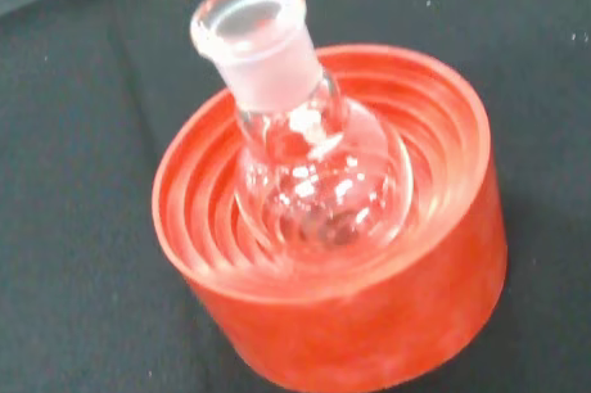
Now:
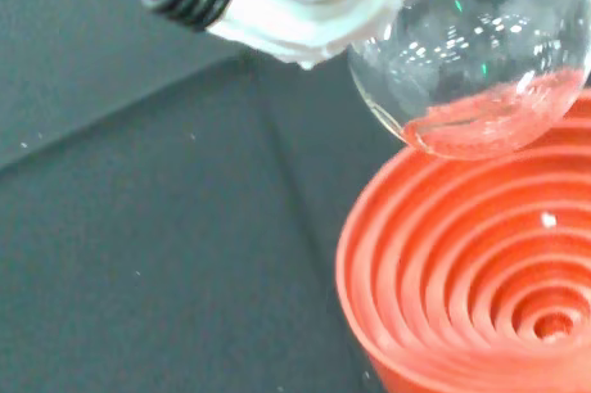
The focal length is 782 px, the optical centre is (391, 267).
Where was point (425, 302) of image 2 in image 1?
[235, 222]
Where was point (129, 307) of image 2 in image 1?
out of view
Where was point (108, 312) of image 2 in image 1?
out of view
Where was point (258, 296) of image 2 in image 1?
[101, 213]
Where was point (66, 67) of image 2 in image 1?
out of view
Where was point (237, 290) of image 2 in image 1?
[81, 208]
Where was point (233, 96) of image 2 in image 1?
[89, 20]
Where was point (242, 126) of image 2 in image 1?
[96, 50]
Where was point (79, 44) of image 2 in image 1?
out of view
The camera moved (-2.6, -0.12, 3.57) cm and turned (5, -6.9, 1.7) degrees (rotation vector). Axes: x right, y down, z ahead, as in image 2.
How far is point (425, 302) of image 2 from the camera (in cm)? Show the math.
Same point in image 1: (235, 222)
Lens distortion: small
With the camera's turn undone = (235, 222) rotated by (-5, 6.9, -1.7) degrees = (331, 294)
Disparity in x = 331 - 425 = -94 px
Pixels from centre = 331 - 391 = -60 px
Depth = (focal length × move right - pixels from centre × move ahead) / disparity = (782 × (-2.6) - (-60) × 3.57) / (-94) = (-2033.2 - (-214.2)) / (-94) = -1819 / (-94) = 19.4 cm
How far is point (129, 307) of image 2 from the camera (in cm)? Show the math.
Same point in image 1: out of view, so can't triangulate
Estimated depth ≈ 28.2 cm
